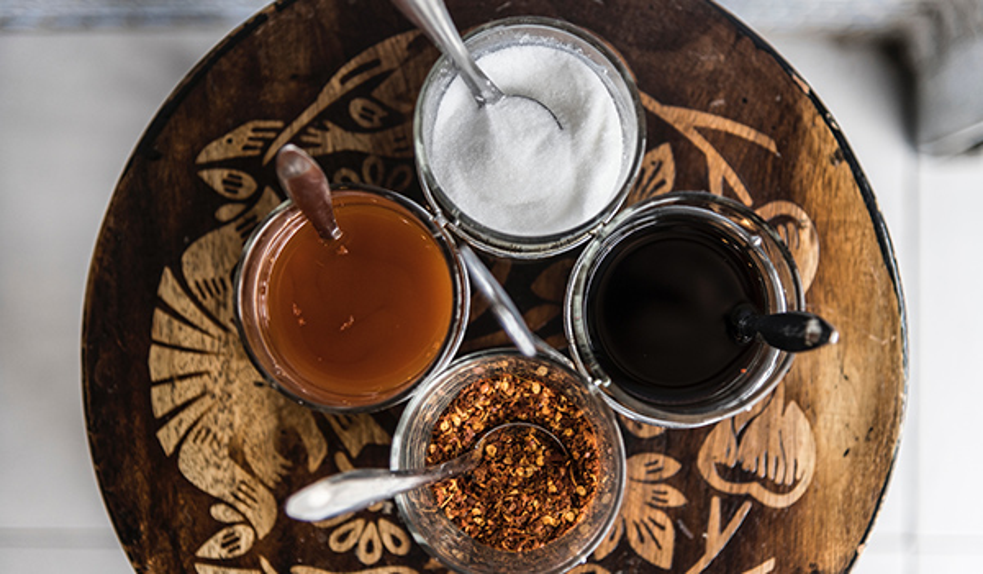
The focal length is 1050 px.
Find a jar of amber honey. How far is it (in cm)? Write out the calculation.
Location: (351, 300)
Edges: (240, 330), (464, 271)
Span in pixels = sqrt((464 - 240)^2 + (330 - 271)^2) = 232 px
Real span ≈ 8.1 cm
Depth = focal length * real span / span in pixels = 1050 * 8.1 / 232 = 36.7 cm
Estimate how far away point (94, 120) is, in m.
0.503
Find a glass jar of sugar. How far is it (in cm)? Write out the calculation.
Location: (530, 141)
Edges: (471, 243), (590, 33)
Span in pixels = sqrt((590 - 471)^2 + (243 - 33)^2) = 241 px
Real span ≈ 8.3 cm
Depth = focal length * real span / span in pixels = 1050 * 8.3 / 241 = 36.2 cm
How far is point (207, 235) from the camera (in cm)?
39.0
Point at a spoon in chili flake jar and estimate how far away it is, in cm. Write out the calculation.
Location: (385, 482)
Edges: (284, 509), (552, 433)
Span in pixels = sqrt((552 - 284)^2 + (509 - 433)^2) = 279 px
Real span ≈ 8.3 cm
Depth = focal length * real span / span in pixels = 1050 * 8.3 / 279 = 31.2 cm
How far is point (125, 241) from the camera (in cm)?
38.9
